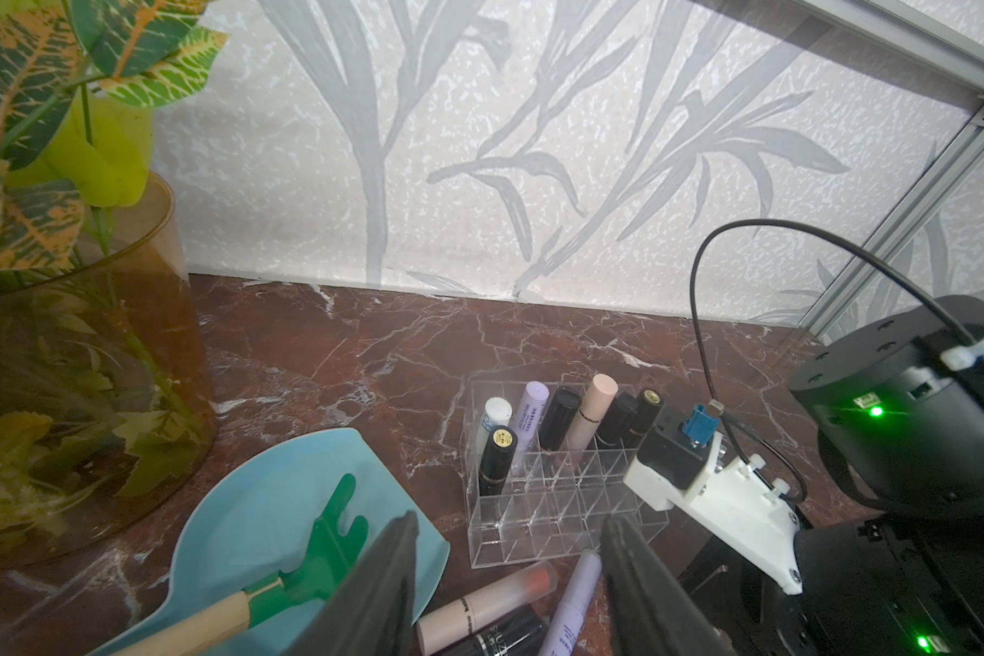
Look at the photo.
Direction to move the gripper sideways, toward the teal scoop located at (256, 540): left.
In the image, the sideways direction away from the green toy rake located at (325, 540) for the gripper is right.
